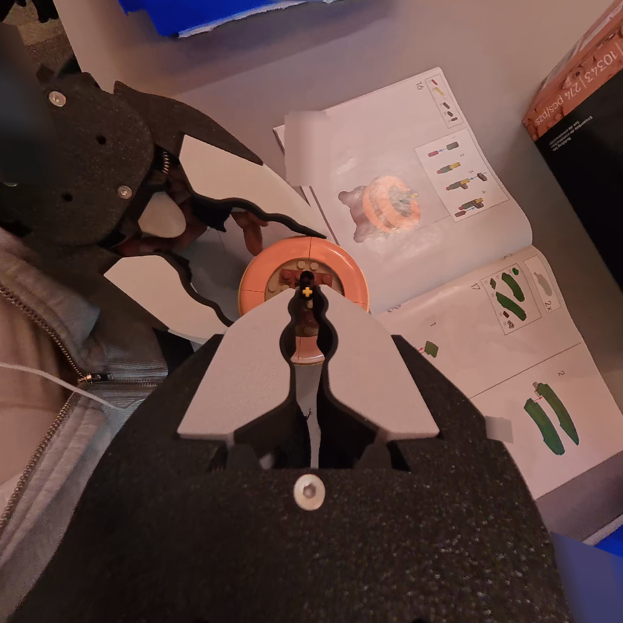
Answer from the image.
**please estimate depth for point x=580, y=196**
Roughly 24.0 centimeters from the viewpoint.

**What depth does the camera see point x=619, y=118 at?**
I'd say 19.7 centimeters.

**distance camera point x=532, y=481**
22.3 centimeters or so.

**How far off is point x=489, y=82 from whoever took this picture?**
Close to 25.9 centimeters.

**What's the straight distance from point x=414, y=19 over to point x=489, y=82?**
Somewhere around 9.8 centimeters.

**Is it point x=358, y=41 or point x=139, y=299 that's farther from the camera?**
I'd go with point x=358, y=41.

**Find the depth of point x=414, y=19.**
About 26.2 centimeters from the camera.

